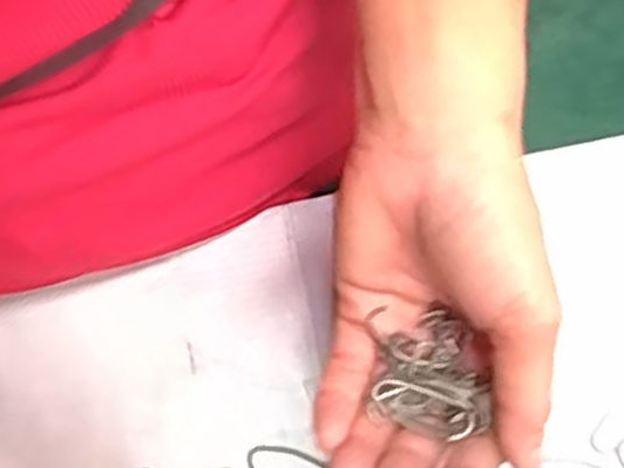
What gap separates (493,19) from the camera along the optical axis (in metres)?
0.262

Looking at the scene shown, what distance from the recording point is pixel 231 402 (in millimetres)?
350

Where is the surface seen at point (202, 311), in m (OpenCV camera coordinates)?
(-0.043, 0.031, 0.359)

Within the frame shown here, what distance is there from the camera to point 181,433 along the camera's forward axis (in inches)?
13.73

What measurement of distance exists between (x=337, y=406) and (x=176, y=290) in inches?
4.01

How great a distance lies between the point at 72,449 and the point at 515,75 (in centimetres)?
21.8

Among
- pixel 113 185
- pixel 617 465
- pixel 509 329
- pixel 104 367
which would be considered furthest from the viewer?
pixel 104 367

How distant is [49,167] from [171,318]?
0.333 ft

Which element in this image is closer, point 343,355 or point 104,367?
point 343,355

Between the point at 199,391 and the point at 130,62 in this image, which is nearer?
the point at 130,62

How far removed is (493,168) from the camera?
0.854ft

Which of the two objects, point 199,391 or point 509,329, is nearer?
point 509,329

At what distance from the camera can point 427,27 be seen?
0.865ft

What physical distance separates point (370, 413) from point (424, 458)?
0.023 metres

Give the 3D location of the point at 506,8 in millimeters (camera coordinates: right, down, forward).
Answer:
(57, -66, 262)

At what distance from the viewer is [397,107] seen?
0.268 metres

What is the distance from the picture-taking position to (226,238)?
1.197 ft

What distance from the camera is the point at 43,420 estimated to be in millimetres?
357

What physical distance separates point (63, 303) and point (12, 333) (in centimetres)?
2.3

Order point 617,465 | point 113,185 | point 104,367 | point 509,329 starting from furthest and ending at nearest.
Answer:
point 104,367
point 617,465
point 113,185
point 509,329

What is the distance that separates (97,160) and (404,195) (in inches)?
3.69

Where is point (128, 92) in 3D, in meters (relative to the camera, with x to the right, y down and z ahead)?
(-0.054, -0.042, 0.276)

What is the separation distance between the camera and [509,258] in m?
0.257
